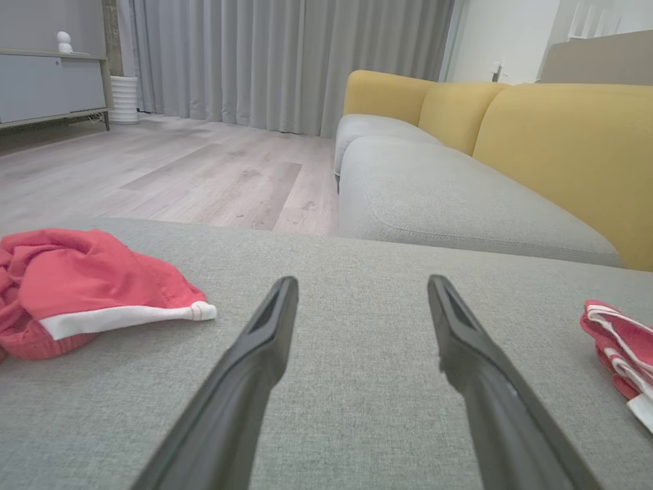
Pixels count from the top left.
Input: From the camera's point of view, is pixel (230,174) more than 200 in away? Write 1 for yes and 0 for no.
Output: 0
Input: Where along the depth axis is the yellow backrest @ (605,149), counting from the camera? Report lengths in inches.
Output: 29.9 in
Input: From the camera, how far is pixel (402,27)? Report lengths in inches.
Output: 125.8 in
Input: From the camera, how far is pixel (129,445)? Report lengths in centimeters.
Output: 16.8 cm
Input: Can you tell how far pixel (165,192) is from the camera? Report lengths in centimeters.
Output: 155.0 cm
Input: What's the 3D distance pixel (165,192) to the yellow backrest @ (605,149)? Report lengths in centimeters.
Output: 160.6 cm
